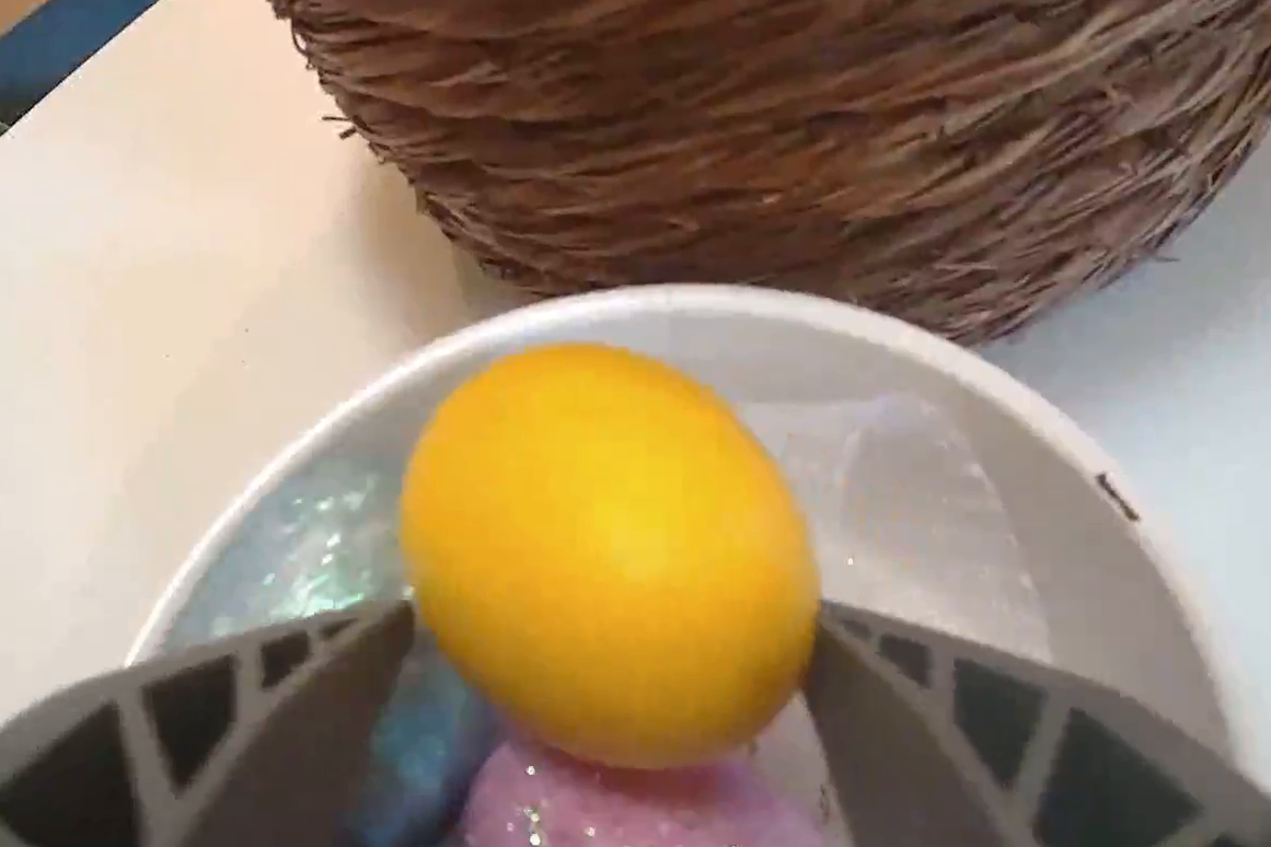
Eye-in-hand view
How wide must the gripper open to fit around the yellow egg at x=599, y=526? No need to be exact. It's about 0.05 m across.
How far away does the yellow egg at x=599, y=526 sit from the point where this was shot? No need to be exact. Roughly 0.10 m from the viewpoint.
